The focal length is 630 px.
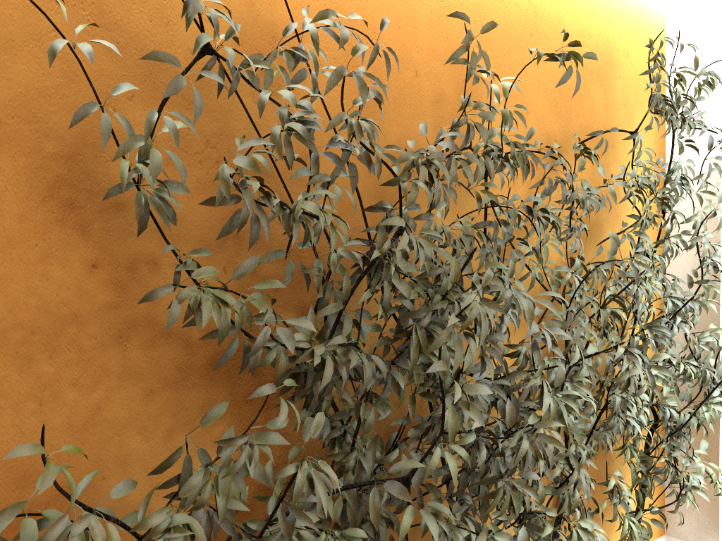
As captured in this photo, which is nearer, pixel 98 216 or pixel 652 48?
pixel 98 216

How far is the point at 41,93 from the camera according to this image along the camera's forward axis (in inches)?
52.0

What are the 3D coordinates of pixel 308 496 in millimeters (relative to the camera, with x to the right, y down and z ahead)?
(-97, 416, 1150)

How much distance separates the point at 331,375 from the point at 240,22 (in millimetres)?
935

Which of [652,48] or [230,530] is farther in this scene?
[652,48]

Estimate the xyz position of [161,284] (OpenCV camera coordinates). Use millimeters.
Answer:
(-474, 34, 1488)

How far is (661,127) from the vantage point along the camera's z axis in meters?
3.01

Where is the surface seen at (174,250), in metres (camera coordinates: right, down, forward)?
(-0.41, -0.04, 1.39)

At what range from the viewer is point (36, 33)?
131 cm

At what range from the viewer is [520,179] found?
2.34 m

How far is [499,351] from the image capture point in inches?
63.6

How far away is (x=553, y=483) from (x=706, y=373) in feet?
3.10

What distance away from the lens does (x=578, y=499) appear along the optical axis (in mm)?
1876

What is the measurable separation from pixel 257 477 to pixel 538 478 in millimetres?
743

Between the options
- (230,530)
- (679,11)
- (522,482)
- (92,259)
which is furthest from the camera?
(679,11)

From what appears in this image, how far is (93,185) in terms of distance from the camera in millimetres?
1388

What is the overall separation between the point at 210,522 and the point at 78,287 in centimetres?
58

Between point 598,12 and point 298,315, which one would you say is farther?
point 598,12

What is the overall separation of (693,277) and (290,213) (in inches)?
92.8

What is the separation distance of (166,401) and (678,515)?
267 centimetres

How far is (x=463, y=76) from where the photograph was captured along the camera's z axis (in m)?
2.13

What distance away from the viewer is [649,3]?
292cm

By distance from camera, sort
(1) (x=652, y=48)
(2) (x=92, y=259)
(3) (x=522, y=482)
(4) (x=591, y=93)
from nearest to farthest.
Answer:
(2) (x=92, y=259) < (3) (x=522, y=482) < (1) (x=652, y=48) < (4) (x=591, y=93)
